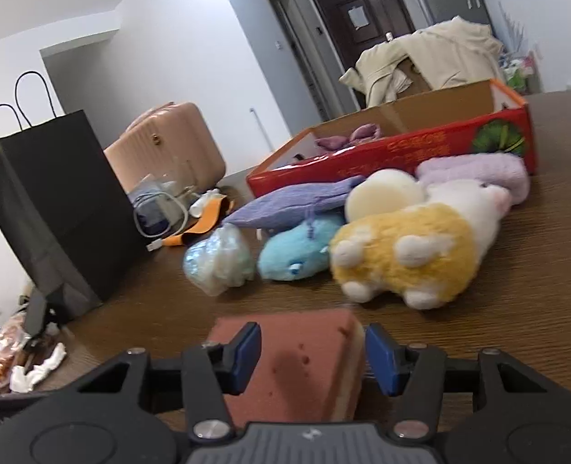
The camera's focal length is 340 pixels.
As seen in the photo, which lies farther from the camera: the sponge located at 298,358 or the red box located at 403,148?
red box
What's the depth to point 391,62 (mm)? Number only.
1039
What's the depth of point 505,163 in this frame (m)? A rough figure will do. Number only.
0.23
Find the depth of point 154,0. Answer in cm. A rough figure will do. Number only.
260
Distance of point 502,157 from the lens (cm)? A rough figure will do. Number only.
24
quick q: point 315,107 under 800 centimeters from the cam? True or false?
True
